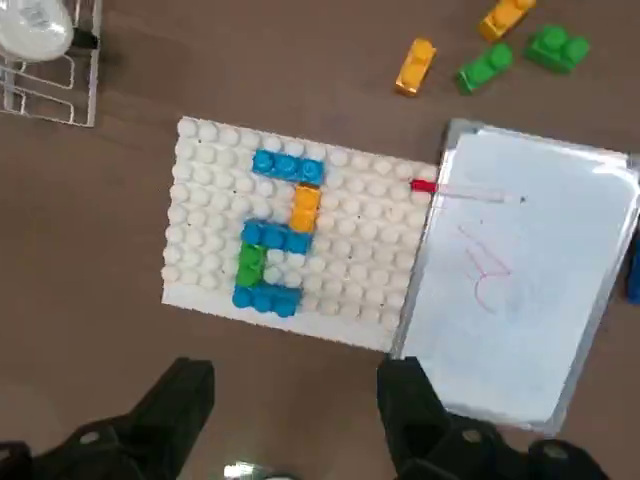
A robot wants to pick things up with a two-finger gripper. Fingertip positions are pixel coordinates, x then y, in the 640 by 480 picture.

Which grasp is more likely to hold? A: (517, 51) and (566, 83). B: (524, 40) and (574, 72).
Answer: B

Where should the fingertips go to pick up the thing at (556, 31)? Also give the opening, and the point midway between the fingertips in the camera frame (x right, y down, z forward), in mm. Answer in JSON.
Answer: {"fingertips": [[525, 38], [579, 65]], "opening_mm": 80, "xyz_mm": [304, -255, 509]}

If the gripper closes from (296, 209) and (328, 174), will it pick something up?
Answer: No

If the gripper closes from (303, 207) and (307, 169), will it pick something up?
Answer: No

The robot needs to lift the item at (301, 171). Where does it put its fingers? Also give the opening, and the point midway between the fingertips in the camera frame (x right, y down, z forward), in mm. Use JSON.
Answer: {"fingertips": [[286, 186], [292, 147]], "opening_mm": 53, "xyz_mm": [-46, -106, 533]}

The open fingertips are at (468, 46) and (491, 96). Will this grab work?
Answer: Yes

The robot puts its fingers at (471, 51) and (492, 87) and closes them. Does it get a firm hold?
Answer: Yes

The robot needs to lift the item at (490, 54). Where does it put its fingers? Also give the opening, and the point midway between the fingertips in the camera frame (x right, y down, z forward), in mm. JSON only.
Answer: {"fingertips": [[471, 53], [491, 86]], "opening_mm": 51, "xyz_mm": [214, -235, 518]}

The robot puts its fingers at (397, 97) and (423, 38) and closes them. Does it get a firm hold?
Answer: Yes

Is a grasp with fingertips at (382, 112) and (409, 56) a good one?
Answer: No

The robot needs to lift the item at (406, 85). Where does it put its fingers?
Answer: [[396, 62], [430, 77]]

